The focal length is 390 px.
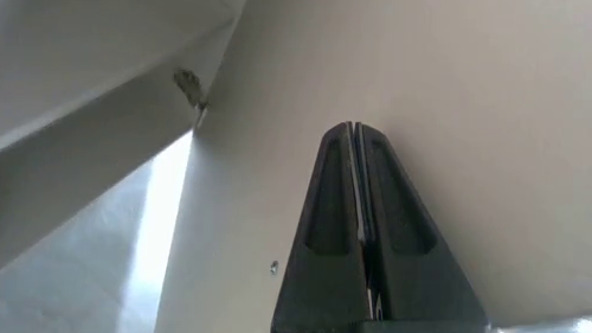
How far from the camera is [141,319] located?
69.8cm

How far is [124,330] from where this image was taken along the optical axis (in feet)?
2.228

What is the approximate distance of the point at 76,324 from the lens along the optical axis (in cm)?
64.3

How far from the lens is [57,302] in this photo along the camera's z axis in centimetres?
63.9

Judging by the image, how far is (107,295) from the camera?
0.680 metres

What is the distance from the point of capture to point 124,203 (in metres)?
0.742

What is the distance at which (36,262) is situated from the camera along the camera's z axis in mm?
643

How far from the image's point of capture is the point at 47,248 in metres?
0.657
